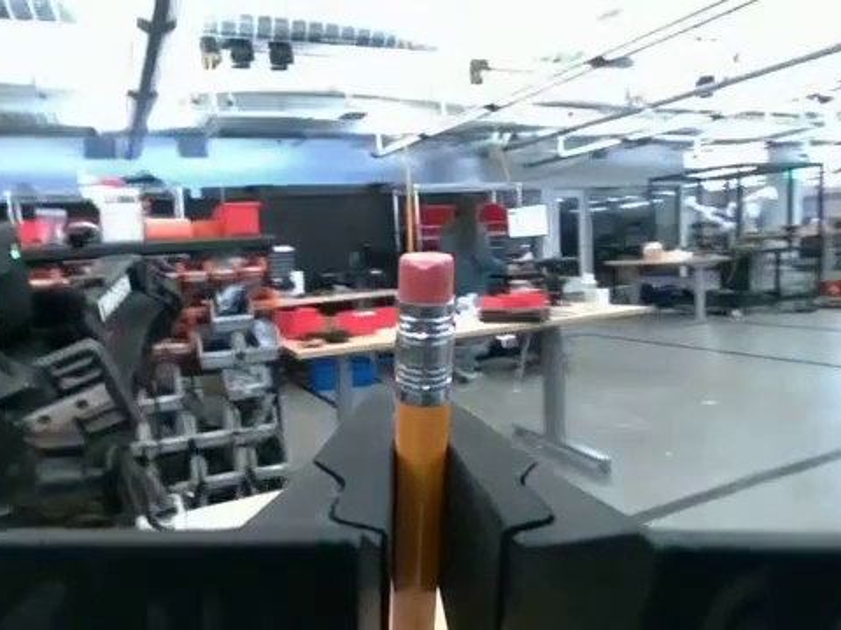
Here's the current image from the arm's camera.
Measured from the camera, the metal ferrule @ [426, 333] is 74mm away.
